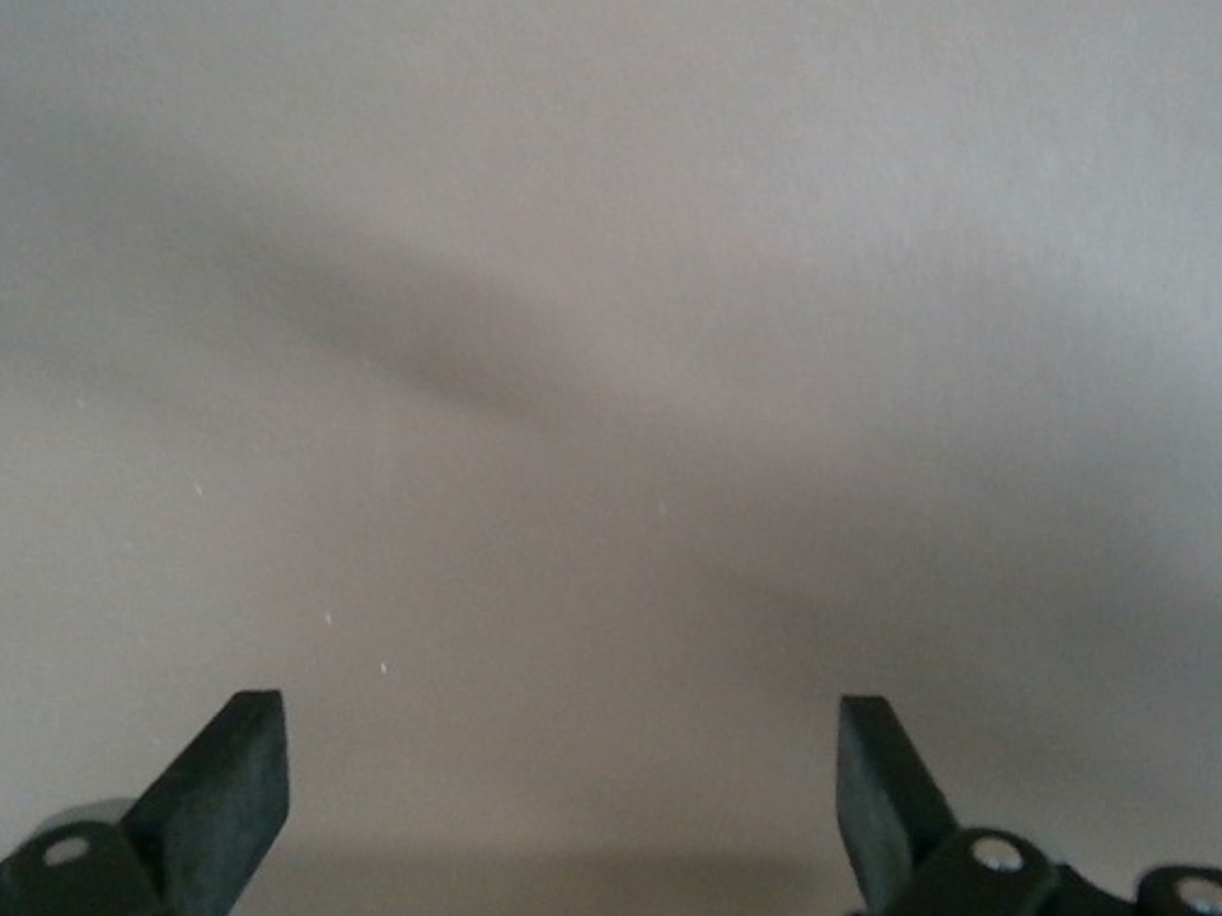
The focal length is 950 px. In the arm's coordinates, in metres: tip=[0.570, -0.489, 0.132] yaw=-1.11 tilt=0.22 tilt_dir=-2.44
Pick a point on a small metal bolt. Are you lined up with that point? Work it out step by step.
Small metal bolt: pixel (1203, 892)
Where the gripper would land: (562, 460)
Offset right in the image ~ 0.068 m
Offset up in the image ~ 0.027 m (measured in the arm's xy plane; from this camera angle, the point appears below the landing spot)
Image right, in the arm's axes = (cos(yaw), sin(yaw)) = (cos(-1.11), sin(-1.11)) = (0.445, -0.896)
Image up, in the arm's axes = (-sin(yaw), cos(yaw)) = (0.896, 0.445)
Move = offset right * image right + offset up * image up = 0.068 * (0.445, -0.896) + 0.027 * (0.896, 0.445) = (0.054, -0.049) m
New position = tip + move = (0.570, -0.489) + (0.054, -0.049) = (0.624, -0.538) m
Length of the move = sqrt(0.054**2 + (-0.049)**2) = 0.073 m
Lined up (within 0.02 m)? 0.073 >= 0.02, so no
